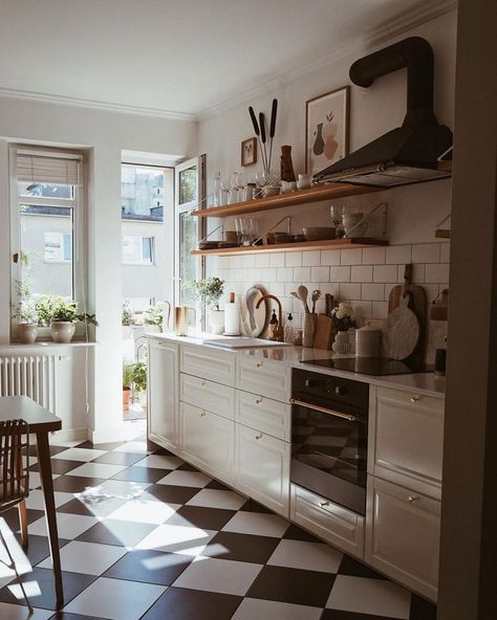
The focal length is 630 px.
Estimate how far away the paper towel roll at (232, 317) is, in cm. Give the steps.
Endpoints: (232, 302), (232, 336)
Physical size ≈ 25.5 cm
Apparent size = 336 - 302 = 34 px
Depth = focal length · physical size / apparent size = 630 · 25.5 / 34 = 472.5 cm
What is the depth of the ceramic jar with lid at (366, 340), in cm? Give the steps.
Endpoints: (368, 324), (368, 357)
Physical size ≈ 18.1 cm
Apparent size = 357 - 324 = 33 px
Depth = focal length · physical size / apparent size = 630 · 18.1 / 33 = 345.5 cm
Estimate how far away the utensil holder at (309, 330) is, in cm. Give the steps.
Endpoints: (311, 312), (307, 347)
Physical size ≈ 22.2 cm
Apparent size = √((311 - 307)² + (347 - 312)²) = 35 px
Depth = focal length · physical size / apparent size = 630 · 22.2 / 35 = 399.6 cm
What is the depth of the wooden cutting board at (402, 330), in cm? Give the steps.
Endpoints: (402, 293), (402, 361)
Physical size ≈ 35.9 cm
Apparent size = 361 - 293 = 68 px
Depth = focal length · physical size / apparent size = 630 · 35.9 / 68 = 332.6 cm
